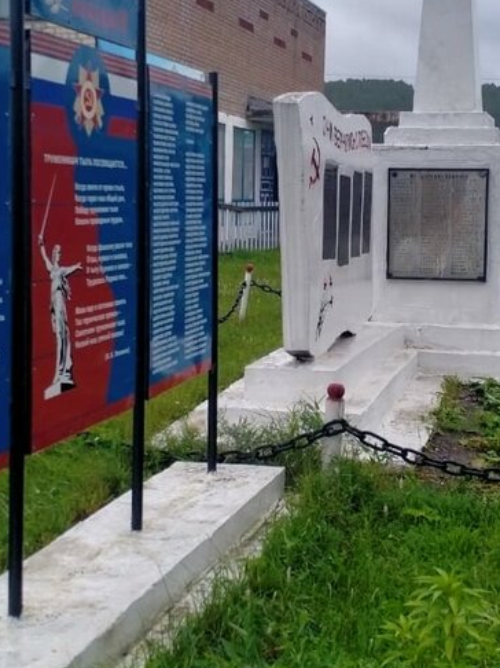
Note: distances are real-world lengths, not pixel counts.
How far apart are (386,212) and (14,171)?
647 cm

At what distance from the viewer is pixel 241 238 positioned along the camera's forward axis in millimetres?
21120

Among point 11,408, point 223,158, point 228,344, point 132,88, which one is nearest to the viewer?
point 11,408

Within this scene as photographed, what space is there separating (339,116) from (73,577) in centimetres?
442

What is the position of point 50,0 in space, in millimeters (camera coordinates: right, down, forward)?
(-639, -1066, 3523)

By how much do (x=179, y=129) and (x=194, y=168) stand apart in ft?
0.85

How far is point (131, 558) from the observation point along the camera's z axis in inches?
166

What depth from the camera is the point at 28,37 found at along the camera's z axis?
3.42 metres

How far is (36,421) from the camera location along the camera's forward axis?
143 inches

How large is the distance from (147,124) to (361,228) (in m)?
4.29

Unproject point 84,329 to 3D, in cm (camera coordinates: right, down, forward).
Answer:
(-58, -2, 395)

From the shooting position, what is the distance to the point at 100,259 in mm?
4034

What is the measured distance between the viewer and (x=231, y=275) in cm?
1572

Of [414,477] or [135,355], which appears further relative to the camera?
[414,477]

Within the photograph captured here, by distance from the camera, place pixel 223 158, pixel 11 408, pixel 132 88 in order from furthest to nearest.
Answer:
pixel 223 158
pixel 132 88
pixel 11 408

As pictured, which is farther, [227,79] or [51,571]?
[227,79]

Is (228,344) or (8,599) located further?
(228,344)

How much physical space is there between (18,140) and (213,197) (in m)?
1.87

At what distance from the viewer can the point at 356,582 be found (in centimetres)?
419

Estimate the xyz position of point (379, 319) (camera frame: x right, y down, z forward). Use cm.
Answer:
(115, -13, 970)

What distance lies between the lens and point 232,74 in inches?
938

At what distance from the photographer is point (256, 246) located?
21.7m

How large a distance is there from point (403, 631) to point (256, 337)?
7.32 meters
